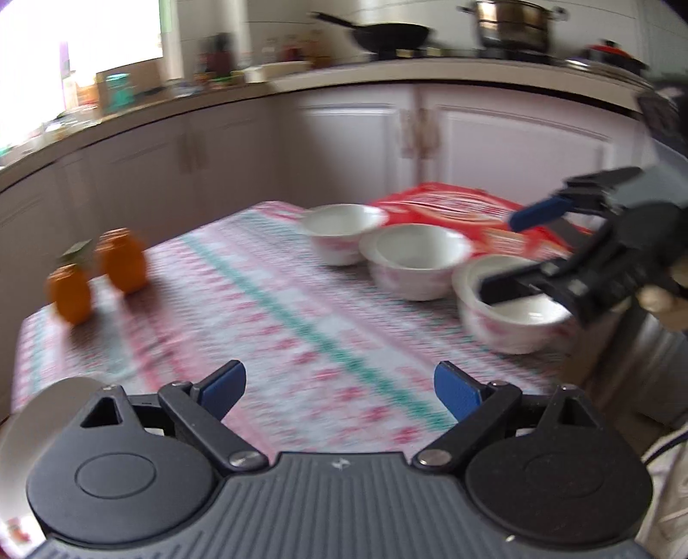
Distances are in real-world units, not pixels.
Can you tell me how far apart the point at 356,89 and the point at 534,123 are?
1.729 ft

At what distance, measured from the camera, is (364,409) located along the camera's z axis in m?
0.23

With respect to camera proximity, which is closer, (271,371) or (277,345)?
(271,371)

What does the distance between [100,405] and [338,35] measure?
1.74m

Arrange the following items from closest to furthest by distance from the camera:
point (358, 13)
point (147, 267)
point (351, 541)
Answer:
point (351, 541) < point (147, 267) < point (358, 13)

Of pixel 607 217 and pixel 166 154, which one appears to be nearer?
pixel 607 217

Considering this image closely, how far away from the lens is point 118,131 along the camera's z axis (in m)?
0.71

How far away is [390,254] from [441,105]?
1.931ft

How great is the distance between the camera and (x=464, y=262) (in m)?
0.30

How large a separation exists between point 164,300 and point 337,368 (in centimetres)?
25.4

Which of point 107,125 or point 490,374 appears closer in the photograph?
point 490,374

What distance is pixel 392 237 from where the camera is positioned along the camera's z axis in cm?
36.8

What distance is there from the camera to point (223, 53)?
116.7cm

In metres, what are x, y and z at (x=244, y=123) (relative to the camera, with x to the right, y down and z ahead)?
(-0.362, -0.621, 1.052)

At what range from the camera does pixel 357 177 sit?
1.01 meters

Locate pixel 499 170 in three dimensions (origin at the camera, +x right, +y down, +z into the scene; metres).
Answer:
(0.393, -0.294, 0.690)

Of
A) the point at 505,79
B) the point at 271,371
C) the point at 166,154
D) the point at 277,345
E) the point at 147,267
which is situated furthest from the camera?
the point at 166,154

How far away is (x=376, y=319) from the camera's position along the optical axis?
1.040ft

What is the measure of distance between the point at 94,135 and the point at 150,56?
819 millimetres

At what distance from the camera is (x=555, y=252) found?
434 mm

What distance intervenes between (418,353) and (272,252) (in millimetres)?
270

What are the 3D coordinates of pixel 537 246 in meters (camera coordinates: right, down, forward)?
(0.322, -0.071, 0.452)

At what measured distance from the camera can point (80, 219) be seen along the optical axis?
74.0 centimetres
